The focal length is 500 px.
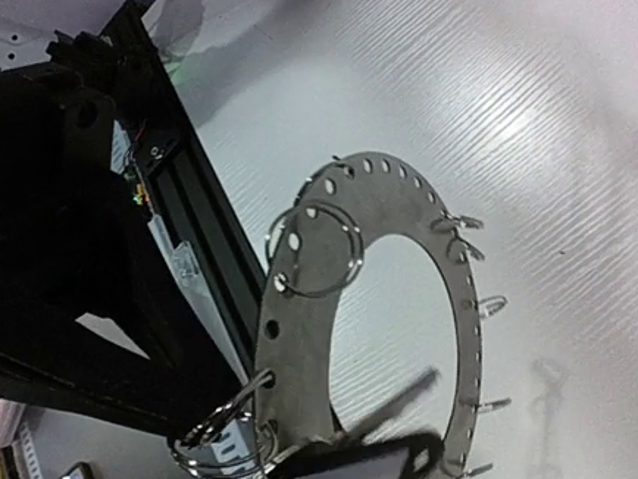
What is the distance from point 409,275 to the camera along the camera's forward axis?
354 millimetres

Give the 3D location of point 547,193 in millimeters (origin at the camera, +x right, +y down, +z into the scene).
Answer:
(154, -31, 315)

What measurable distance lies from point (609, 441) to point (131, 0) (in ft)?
2.431

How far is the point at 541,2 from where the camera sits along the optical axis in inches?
13.29

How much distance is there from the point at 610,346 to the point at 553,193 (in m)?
0.106

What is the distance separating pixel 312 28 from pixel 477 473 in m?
0.396

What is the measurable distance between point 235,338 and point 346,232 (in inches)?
11.97

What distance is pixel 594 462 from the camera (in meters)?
0.264

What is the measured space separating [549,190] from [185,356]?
28.0cm

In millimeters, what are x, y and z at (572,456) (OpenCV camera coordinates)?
(163, 134, 272)

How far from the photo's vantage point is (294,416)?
11.8cm

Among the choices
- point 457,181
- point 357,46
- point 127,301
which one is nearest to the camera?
point 127,301

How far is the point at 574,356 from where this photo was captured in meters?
0.287

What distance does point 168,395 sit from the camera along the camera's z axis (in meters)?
0.105

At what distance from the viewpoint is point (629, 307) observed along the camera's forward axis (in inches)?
10.80

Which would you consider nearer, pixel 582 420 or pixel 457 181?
pixel 582 420

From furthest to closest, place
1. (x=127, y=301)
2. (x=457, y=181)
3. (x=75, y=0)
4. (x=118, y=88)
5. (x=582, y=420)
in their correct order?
(x=75, y=0)
(x=118, y=88)
(x=457, y=181)
(x=582, y=420)
(x=127, y=301)

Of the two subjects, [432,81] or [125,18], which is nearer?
[432,81]

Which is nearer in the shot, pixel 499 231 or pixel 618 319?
pixel 618 319

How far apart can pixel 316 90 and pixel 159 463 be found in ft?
1.238

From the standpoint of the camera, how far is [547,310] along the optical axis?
30.1 cm

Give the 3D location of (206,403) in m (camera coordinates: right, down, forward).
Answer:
(-0.025, 0.037, 0.109)

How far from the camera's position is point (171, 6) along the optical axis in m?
0.572
